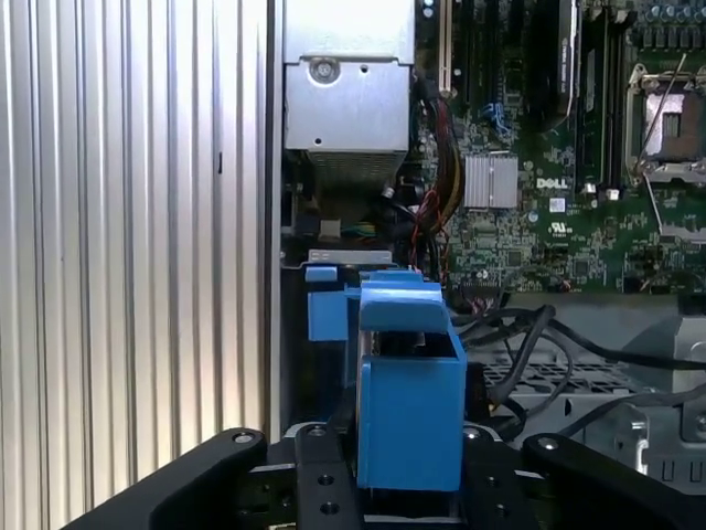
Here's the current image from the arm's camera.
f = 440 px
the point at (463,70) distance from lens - 0.36m.
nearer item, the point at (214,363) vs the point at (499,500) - The point at (499,500).
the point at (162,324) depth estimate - 0.38m.
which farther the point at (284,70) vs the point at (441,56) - The point at (441,56).
